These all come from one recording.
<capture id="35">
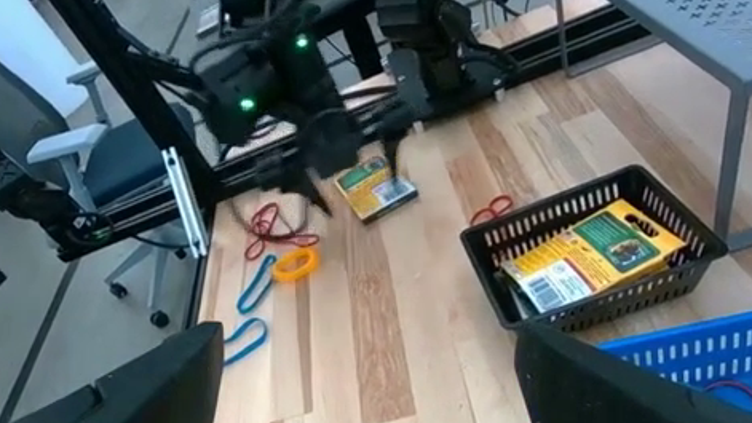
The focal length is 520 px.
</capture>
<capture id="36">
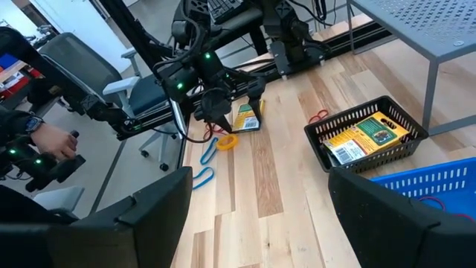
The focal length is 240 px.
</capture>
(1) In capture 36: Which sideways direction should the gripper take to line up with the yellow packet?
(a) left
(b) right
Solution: b
